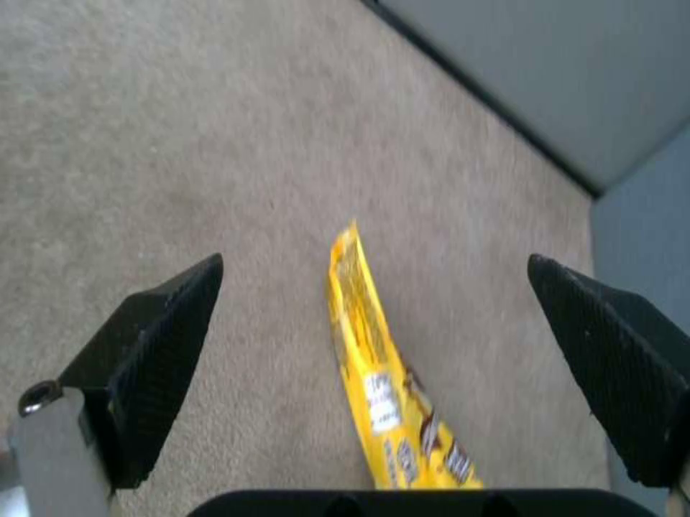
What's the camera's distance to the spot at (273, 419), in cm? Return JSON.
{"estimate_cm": 24.4}

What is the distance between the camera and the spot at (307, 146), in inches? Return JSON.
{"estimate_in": 13.9}

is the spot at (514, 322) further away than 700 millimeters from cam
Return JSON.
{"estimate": false}

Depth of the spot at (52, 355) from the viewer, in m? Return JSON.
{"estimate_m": 0.207}

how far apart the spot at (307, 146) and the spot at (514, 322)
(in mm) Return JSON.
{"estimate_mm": 254}

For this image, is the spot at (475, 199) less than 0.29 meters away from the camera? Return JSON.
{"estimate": false}

